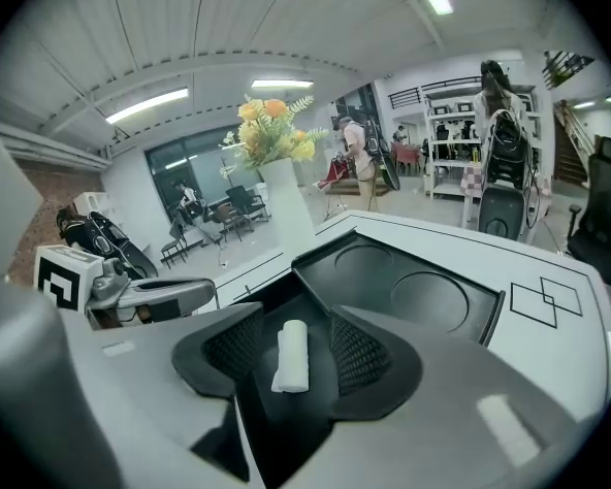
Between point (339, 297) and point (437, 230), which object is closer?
point (339, 297)

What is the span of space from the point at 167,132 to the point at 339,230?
4.547m

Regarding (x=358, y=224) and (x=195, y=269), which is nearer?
(x=358, y=224)

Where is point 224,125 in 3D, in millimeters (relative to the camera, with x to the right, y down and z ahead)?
(-2066, -3028, 3027)

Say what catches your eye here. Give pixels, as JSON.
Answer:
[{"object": "white roll", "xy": [291, 356]}]

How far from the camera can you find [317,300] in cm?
18.5

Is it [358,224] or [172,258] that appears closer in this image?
[358,224]

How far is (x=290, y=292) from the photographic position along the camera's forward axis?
257 mm

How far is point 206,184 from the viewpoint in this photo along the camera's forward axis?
129.46 inches

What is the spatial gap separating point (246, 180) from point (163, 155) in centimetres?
222.6

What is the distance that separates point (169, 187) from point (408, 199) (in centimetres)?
527.1

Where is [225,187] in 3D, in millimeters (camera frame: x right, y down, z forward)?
(-2056, -1453, 3545)

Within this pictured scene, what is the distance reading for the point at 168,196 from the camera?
112.83 inches

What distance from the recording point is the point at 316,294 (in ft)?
0.627

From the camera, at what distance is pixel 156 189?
260.2cm

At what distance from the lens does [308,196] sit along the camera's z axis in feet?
13.603

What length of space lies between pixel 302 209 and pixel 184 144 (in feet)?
14.626

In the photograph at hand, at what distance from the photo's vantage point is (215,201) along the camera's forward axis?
350.1 centimetres
